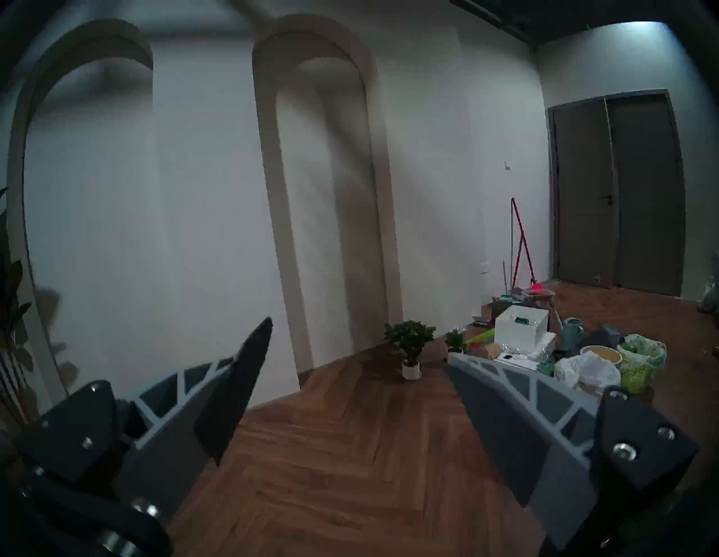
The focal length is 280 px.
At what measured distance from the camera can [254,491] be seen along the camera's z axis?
0.917 m

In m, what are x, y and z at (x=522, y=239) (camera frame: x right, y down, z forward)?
(1.833, -0.438, 2.866)

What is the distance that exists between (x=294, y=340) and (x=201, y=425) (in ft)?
5.718

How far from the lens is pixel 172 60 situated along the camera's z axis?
3.472 ft

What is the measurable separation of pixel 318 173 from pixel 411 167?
62.7cm

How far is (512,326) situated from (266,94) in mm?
1897

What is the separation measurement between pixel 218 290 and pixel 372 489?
1096 millimetres

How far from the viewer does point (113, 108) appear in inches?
43.19

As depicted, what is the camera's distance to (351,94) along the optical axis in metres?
1.741

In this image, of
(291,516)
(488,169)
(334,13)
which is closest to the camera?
(291,516)

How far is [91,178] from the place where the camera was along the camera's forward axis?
3.634 ft

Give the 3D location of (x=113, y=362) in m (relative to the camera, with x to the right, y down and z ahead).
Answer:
(-1.293, 0.441, 1.254)

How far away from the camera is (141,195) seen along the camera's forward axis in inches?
48.96

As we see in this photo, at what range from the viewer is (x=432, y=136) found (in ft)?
6.130

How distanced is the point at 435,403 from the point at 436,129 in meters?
1.798

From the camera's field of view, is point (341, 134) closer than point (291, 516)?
No

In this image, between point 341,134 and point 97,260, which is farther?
point 341,134

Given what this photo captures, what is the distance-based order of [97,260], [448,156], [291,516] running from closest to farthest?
[291,516]
[97,260]
[448,156]

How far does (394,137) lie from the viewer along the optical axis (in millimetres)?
1716

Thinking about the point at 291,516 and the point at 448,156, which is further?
the point at 448,156

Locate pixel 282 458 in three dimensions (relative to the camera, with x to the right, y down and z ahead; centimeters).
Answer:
(-31.0, 75.8, 108.7)

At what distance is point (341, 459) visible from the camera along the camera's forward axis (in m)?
1.062

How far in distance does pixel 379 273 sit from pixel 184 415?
1.956 meters
